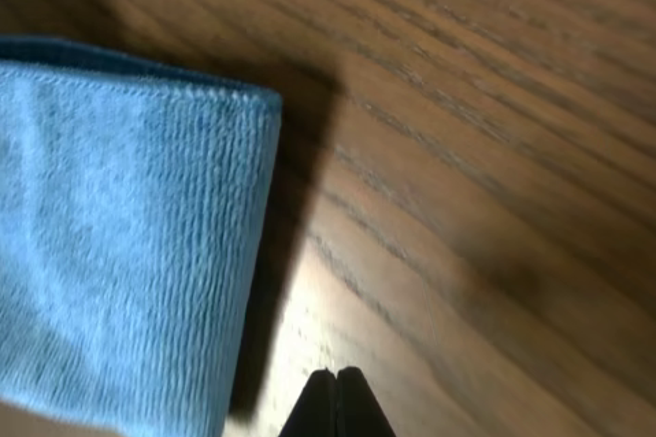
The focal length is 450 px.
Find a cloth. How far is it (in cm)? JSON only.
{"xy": [85, 152], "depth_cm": 12.8}
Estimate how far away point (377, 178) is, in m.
0.129
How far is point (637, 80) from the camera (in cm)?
10.2
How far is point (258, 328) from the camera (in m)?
0.151
